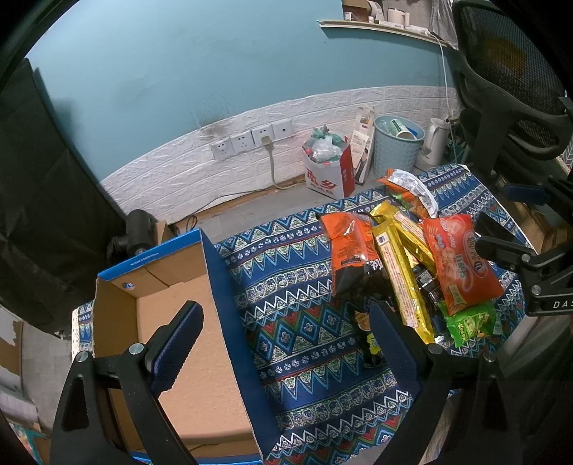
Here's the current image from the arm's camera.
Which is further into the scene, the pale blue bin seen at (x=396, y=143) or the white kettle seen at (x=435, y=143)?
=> The white kettle is the more distant one.
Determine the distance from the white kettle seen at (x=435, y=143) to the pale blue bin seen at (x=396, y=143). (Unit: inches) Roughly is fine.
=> Around 16 inches, point to point.
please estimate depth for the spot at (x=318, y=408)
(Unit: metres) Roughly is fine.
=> 0.22 metres or so.
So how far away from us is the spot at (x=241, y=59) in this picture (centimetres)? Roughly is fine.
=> I'd say 54 centimetres.
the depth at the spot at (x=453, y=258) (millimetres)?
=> Approximately 247 millimetres.
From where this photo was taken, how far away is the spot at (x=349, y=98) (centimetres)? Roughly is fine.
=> About 77 centimetres.
